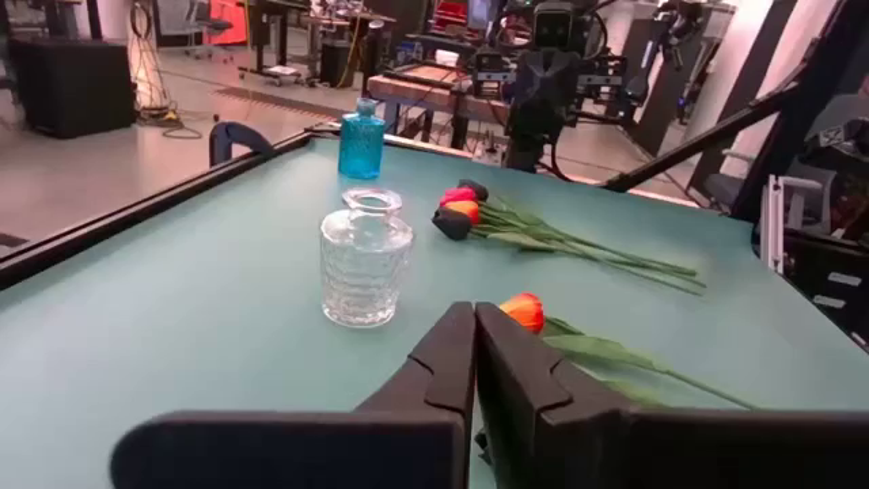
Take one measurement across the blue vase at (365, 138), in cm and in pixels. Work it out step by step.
True size ≈ 6.1 cm
Opposite edges: (341, 136), (383, 140)
Apparent size = √((383 - 341)² + (140 - 136)²) = 42 px
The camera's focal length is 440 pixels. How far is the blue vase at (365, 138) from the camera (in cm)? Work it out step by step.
Depth = focal length × true size / apparent size = 440 × 6.1 / 42 = 63.9 cm
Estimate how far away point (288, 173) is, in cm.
61.3
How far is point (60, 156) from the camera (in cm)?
265.8
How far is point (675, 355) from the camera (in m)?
0.381
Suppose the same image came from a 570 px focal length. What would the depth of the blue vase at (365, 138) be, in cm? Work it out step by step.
Depth = focal length × true size / apparent size = 570 × 6.1 / 42 = 82.8 cm
